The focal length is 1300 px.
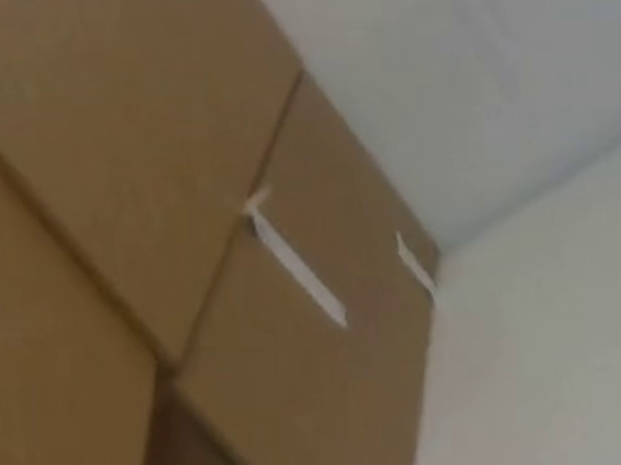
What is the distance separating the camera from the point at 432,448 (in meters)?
0.605

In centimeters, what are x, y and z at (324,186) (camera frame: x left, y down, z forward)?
(-0.7, -2.5, 69.6)

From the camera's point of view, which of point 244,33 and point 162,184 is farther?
point 244,33

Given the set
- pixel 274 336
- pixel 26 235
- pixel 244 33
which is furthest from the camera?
pixel 244 33

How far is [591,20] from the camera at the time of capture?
730 millimetres

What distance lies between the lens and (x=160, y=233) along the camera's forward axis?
530 mm

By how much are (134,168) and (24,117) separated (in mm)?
60

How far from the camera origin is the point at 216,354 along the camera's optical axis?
51.8 centimetres

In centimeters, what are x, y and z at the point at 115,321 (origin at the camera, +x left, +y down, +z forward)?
(7.1, 3.3, 48.5)

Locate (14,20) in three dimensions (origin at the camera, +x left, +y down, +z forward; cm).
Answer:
(11.1, -8.0, 51.7)

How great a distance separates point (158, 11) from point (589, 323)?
0.818ft

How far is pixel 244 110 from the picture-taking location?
0.654 metres

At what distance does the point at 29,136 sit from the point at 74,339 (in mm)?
78

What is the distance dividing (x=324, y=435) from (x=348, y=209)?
183 millimetres

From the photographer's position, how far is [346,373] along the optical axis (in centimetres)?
60.1

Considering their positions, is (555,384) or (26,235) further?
(555,384)

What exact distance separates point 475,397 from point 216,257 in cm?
15.0

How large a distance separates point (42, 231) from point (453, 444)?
224 mm

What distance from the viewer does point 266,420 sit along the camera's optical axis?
1.714 ft

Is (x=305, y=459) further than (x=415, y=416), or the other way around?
(x=415, y=416)

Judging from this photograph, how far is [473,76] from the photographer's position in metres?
0.749

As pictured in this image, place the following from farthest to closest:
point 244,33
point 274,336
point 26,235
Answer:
point 244,33, point 274,336, point 26,235

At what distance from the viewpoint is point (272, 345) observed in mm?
558
